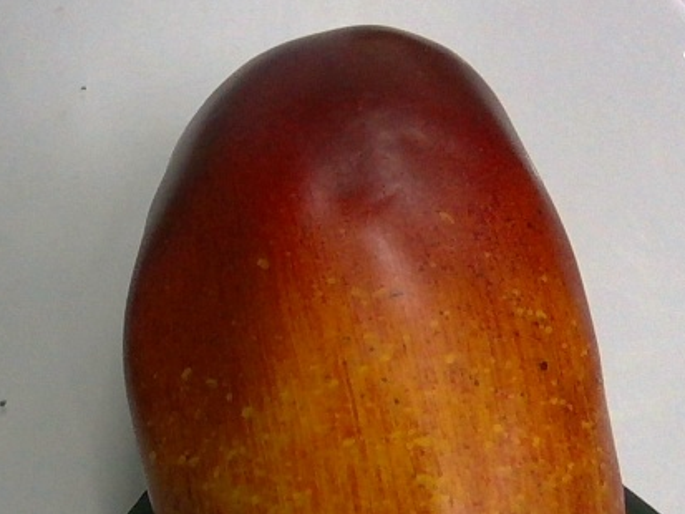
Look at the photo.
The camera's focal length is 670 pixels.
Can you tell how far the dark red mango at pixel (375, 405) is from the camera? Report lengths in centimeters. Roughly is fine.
It's about 6 cm away.
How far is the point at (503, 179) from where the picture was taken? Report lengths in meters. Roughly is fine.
0.08 m.
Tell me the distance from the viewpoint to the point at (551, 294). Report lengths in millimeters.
73 mm or so.
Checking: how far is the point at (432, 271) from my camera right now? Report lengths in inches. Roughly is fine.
3 in, roughly.
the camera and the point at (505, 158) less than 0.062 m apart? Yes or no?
No
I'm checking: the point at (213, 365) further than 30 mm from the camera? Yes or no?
Yes
